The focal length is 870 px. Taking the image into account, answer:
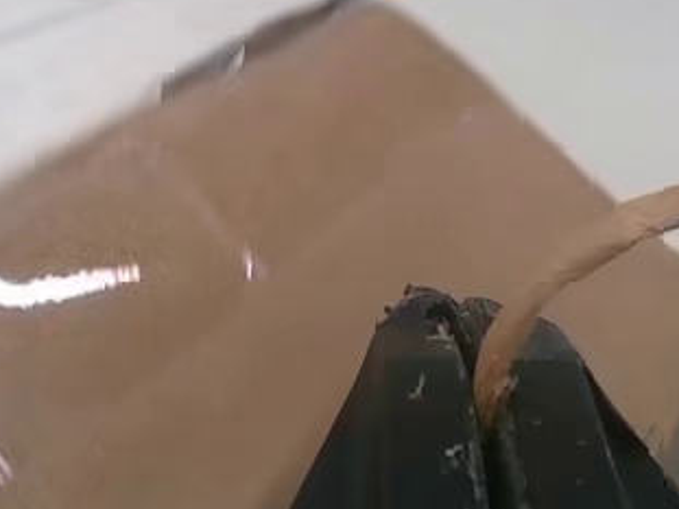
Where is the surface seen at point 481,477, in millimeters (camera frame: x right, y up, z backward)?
(11, -17, -64)

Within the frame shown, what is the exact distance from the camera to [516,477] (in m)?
0.064

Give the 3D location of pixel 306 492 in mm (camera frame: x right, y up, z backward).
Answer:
(-3, -19, -68)

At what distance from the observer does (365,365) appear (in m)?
0.077

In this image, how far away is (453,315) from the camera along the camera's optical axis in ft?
0.272

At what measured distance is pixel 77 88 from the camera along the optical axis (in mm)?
314

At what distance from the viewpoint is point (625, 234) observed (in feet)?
0.258

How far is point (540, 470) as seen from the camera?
64mm

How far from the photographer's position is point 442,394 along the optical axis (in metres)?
0.071

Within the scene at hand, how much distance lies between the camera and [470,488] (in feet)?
0.205

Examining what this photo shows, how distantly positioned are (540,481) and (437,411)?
10mm

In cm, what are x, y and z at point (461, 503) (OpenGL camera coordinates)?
(0.9, -1.8, -6.1)

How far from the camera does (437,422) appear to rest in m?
0.068
